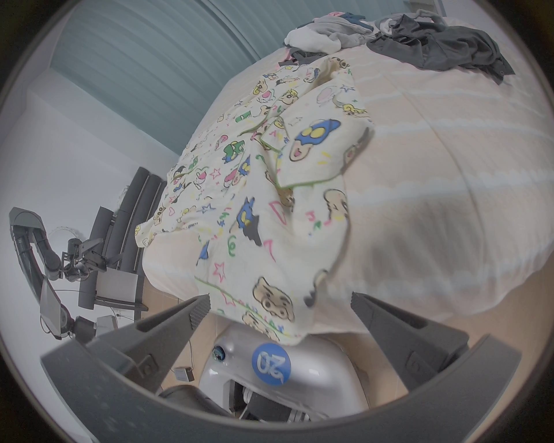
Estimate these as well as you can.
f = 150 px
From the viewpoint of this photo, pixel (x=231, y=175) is 0.22 meters away.
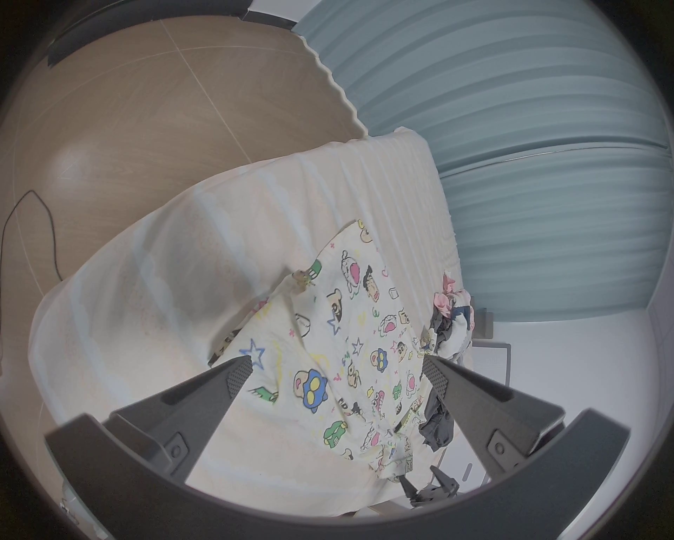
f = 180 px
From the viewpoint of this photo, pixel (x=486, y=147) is 0.82 meters away.
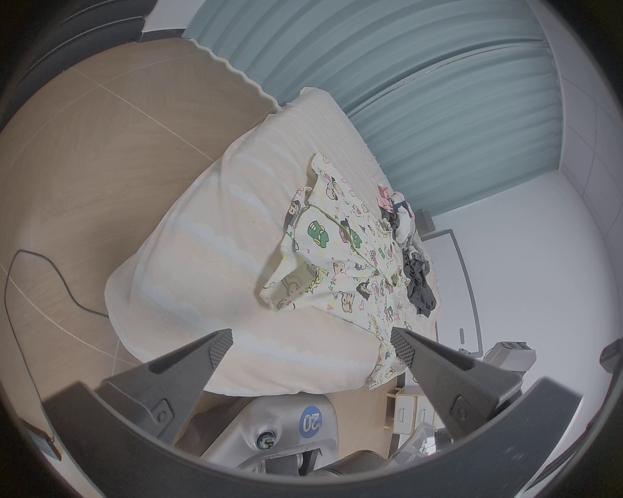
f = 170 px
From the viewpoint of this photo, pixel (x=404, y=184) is 1.70 meters away.
